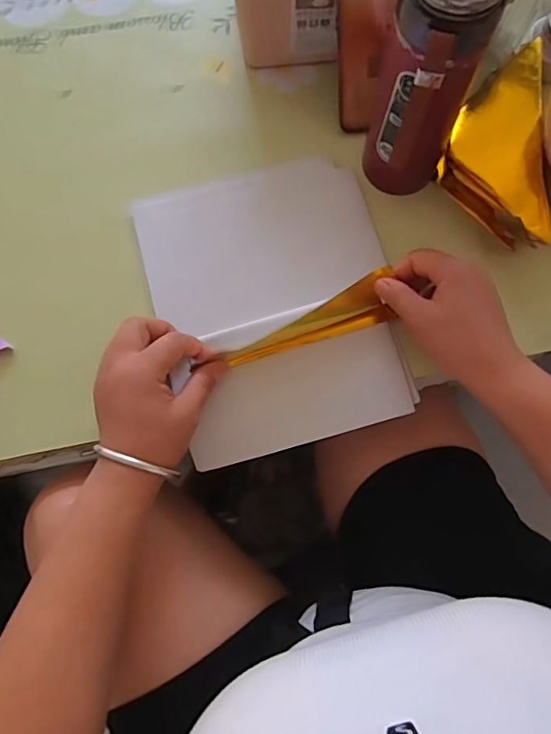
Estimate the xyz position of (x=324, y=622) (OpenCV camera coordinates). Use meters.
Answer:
(0.042, 0.211, 0.421)

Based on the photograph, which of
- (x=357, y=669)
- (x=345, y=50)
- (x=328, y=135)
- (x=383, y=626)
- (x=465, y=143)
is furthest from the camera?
(x=465, y=143)

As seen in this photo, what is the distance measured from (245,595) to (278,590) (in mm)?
59

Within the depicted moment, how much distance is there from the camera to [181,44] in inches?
19.51

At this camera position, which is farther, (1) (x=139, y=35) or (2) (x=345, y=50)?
(1) (x=139, y=35)

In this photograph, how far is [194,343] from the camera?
40.4 centimetres

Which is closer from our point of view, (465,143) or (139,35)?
(139,35)

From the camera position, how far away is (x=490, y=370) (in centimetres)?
34.6

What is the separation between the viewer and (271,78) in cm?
48.6

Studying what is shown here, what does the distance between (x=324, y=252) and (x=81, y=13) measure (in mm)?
352

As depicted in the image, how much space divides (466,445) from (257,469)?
1.101 ft

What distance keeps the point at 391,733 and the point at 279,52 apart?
52.2cm

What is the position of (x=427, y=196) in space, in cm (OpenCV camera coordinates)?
(14.1, -15.8, 45.4)

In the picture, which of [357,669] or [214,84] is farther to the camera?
[214,84]

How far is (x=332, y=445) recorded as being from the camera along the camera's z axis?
534 mm

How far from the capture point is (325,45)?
45.6 centimetres

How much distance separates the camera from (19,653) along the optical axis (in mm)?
317

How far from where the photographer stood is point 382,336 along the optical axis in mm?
426

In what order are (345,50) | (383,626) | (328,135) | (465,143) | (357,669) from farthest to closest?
1. (465,143)
2. (328,135)
3. (345,50)
4. (383,626)
5. (357,669)

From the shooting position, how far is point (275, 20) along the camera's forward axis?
0.437 m

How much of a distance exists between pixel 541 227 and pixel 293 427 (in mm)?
267

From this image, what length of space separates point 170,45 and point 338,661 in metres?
0.547

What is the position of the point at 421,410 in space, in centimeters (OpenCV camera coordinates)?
(14.8, 4.3, 49.8)
